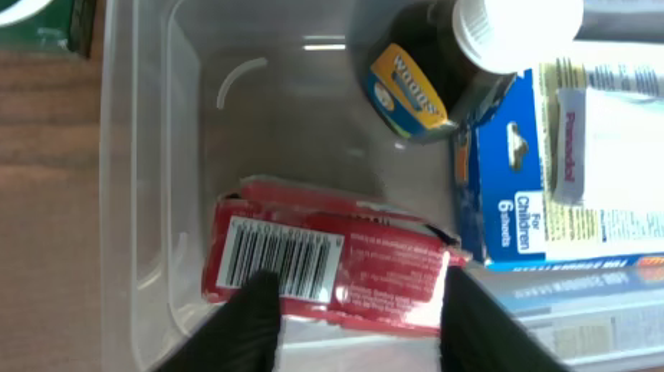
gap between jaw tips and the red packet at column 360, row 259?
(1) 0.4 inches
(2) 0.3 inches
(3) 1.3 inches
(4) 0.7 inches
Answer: (3)
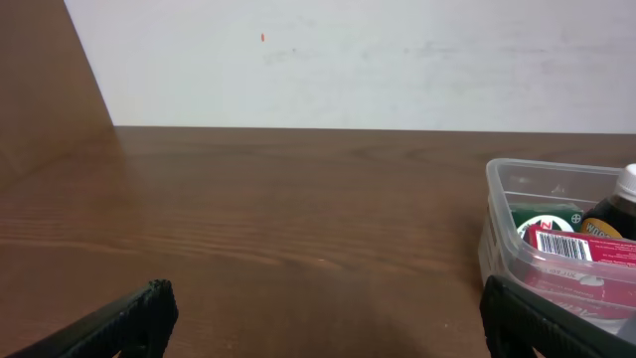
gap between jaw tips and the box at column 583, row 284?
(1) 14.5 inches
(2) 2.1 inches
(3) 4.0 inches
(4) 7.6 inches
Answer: (4)
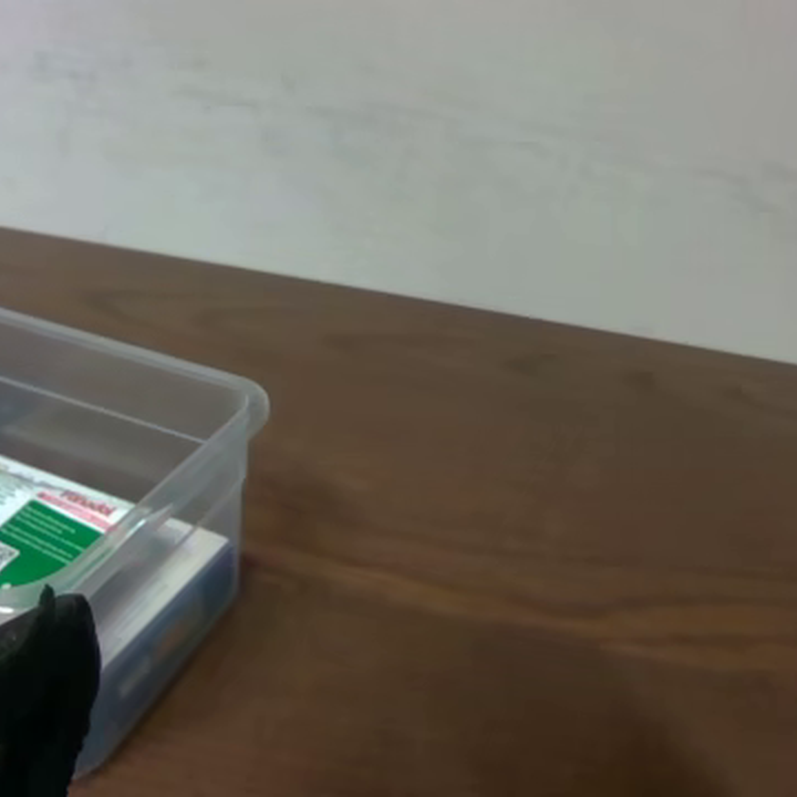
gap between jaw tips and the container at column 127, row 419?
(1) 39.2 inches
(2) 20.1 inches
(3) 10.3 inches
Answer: (3)
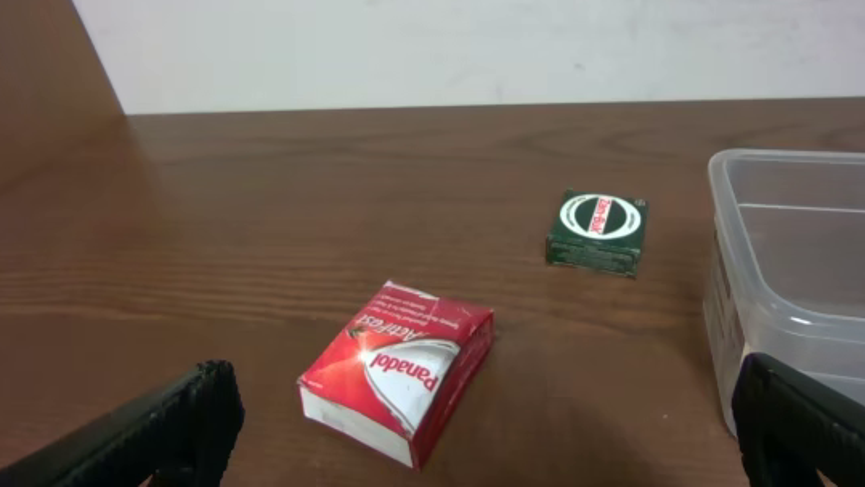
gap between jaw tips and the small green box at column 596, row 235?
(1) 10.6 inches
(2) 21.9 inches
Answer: (1)
